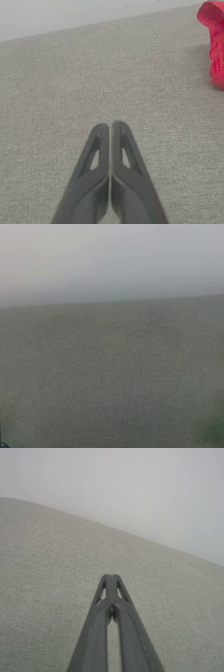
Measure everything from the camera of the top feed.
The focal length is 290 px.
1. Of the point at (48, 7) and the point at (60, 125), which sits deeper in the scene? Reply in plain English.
Seen from the camera, of the point at (48, 7) and the point at (60, 125) the further one is the point at (48, 7).
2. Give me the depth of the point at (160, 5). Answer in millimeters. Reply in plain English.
Seen from the camera, the point at (160, 5) lies at a depth of 592 millimetres.
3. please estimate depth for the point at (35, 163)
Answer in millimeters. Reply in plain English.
The point at (35, 163) appears at a camera distance of 227 millimetres.
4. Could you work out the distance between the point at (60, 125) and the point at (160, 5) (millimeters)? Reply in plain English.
A string stretched from the point at (60, 125) to the point at (160, 5) would measure 440 millimetres.
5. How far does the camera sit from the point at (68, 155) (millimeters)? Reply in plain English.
The range from the camera to the point at (68, 155) is 228 millimetres.
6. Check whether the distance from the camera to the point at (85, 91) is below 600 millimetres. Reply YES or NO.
YES
